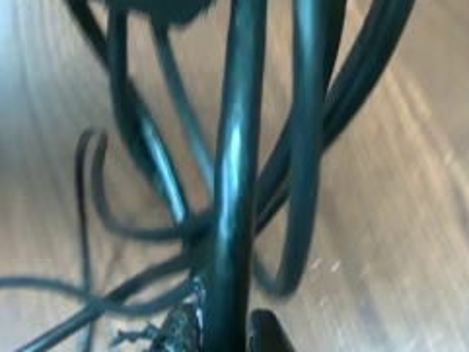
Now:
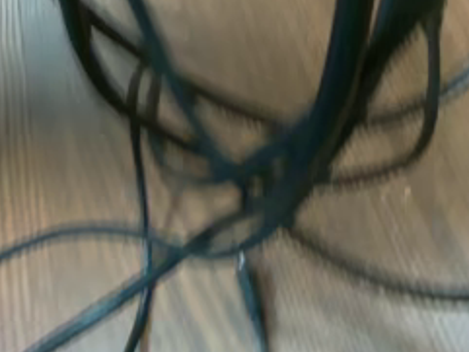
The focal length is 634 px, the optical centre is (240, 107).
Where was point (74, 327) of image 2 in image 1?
out of view
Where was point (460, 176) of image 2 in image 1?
[384, 251]
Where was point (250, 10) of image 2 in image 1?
[202, 81]
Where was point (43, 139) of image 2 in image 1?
out of view
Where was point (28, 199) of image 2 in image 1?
out of view
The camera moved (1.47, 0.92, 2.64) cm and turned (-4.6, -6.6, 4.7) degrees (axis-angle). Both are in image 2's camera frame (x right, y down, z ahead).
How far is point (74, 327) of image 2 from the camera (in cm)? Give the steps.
Same point in image 1: out of view, so can't triangulate
Estimated depth ≈ 33.7 cm
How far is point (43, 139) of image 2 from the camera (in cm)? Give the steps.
Same point in image 1: out of view, so can't triangulate
Estimated depth ≈ 40.8 cm
